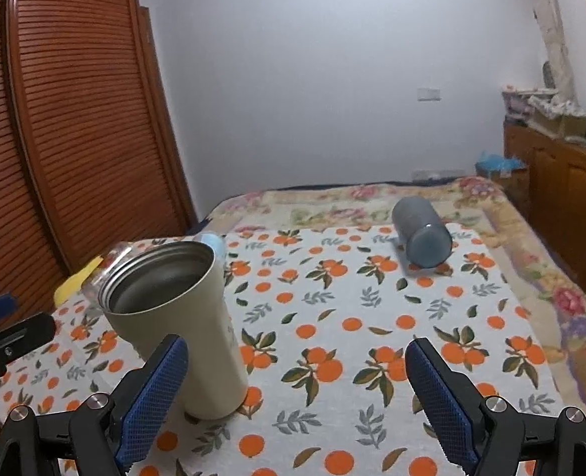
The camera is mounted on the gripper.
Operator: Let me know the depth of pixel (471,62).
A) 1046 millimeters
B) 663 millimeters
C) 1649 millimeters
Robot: C)
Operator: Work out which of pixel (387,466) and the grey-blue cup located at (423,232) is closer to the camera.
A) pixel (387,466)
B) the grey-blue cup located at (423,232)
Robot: A)
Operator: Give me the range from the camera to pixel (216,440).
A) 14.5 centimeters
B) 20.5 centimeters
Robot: B)
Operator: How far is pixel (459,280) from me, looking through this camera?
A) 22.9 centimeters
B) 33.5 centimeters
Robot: B)
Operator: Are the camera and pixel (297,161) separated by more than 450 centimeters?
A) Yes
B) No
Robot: B)
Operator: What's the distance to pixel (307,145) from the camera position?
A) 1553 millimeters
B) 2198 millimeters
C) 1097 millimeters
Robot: B)
